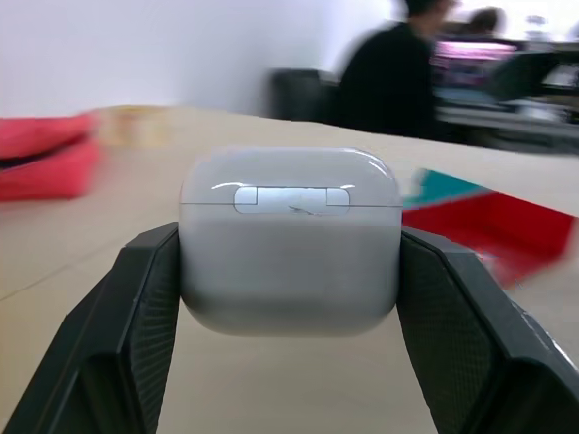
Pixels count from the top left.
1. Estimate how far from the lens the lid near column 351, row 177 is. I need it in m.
~0.086 meters
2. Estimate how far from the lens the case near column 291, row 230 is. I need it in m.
~0.085 meters
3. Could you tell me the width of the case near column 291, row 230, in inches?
~1.9 inches
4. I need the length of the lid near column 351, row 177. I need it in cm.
~4.6 centimeters
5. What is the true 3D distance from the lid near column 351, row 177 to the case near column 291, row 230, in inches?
~0.7 inches
